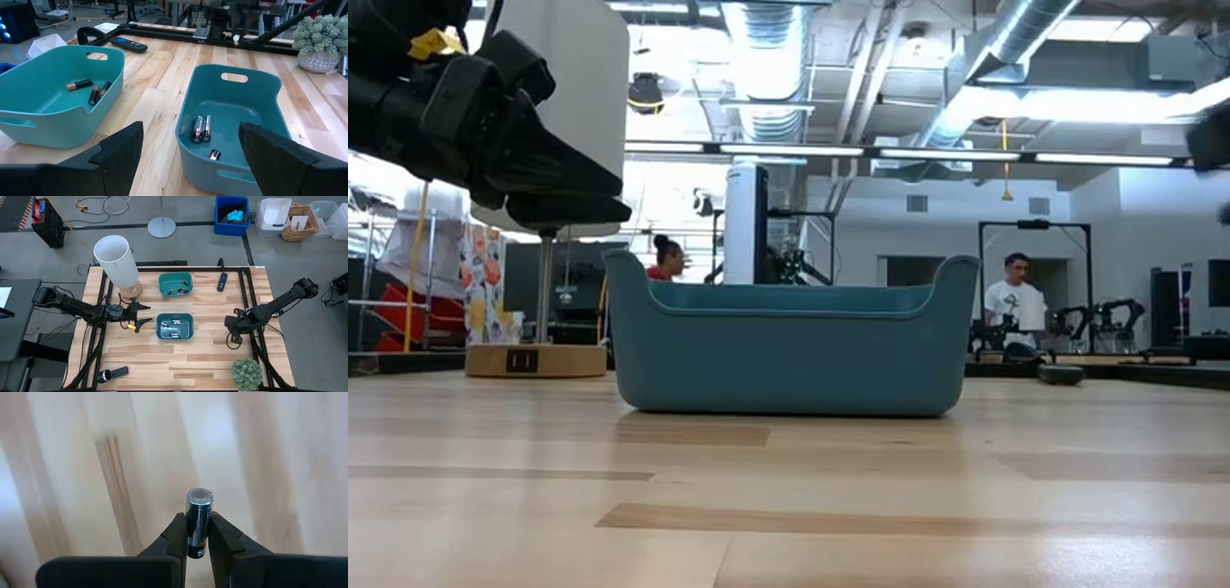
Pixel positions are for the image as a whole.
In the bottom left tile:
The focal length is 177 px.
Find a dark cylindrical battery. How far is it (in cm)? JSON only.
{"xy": [198, 521], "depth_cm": 9.2}
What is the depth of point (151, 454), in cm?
16.1
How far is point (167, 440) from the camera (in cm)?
15.8
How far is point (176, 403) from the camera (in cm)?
15.4
